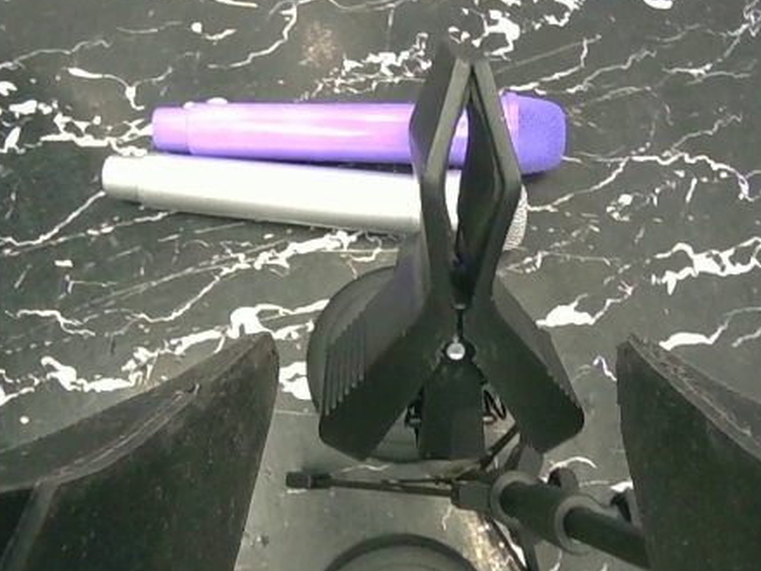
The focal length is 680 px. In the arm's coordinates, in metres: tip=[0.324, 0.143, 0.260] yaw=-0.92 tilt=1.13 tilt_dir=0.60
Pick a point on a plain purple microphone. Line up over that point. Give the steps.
Plain purple microphone: pixel (335, 132)
Spot straight below the gripper: (393, 407)
Gap right in the picture ~ -0.038 m
Gap up in the picture ~ 0.150 m
Picture right, in the arm's axes = (cos(yaw), sin(yaw)) = (cos(-0.92), sin(-0.92)) = (0.606, -0.796)
Picture up, in the arm's axes = (-sin(yaw), cos(yaw)) = (0.796, 0.606)
Move = gap right * picture right + gap up * picture up = -0.038 * (0.606, -0.796) + 0.150 * (0.796, 0.606) = (0.096, 0.121) m
Target = tip + move = (0.324, 0.143) + (0.096, 0.121) = (0.420, 0.264) m
Length of the move = sqrt(0.096**2 + 0.121**2) = 0.154 m
Already lined up (within 0.02 m)? 0.154 >= 0.02, so no
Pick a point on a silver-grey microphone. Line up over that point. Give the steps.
Silver-grey microphone: pixel (262, 191)
Spot straight below the gripper: (393, 407)
Gap right in the picture ~ -0.076 m
Gap up in the picture ~ 0.113 m
Picture right, in the arm's axes = (cos(yaw), sin(yaw)) = (cos(-0.92), sin(-0.92)) = (0.606, -0.796)
Picture up, in the arm's axes = (-sin(yaw), cos(yaw)) = (0.796, 0.606)
Move = gap right * picture right + gap up * picture up = -0.076 * (0.606, -0.796) + 0.113 * (0.796, 0.606) = (0.044, 0.129) m
Target = tip + move = (0.324, 0.143) + (0.044, 0.129) = (0.368, 0.272) m
Length of the move = sqrt(0.044**2 + 0.129**2) = 0.136 m
Already lined up (within 0.02 m)? 0.136 >= 0.02, so no
